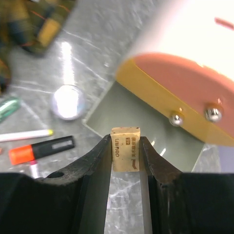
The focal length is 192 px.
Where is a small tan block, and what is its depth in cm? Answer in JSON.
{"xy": [125, 149], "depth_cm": 13.7}
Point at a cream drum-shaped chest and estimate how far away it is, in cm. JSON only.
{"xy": [226, 48], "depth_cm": 18.8}
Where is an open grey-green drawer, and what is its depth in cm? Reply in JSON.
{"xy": [133, 114], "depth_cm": 41.7}
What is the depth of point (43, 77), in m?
0.355
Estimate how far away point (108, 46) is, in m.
0.403
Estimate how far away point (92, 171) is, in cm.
8.0
